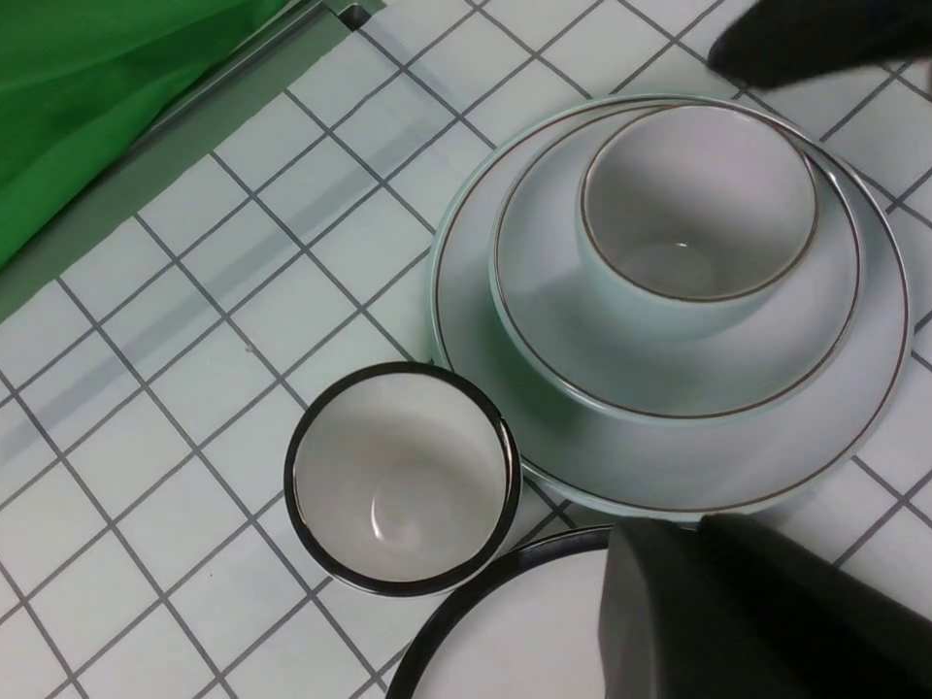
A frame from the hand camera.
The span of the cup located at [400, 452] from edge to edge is 3.0 inches.
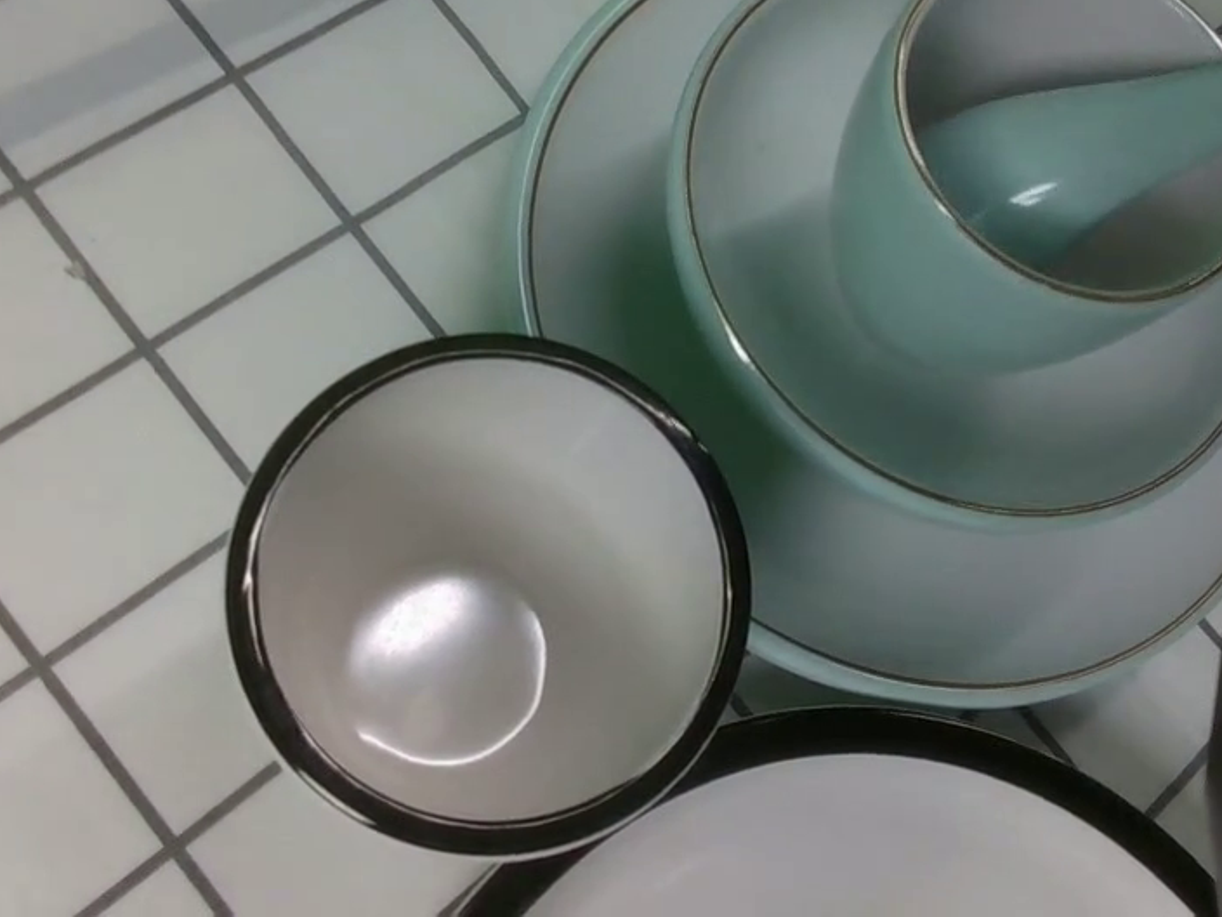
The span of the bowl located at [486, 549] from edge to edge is 2.9 inches.
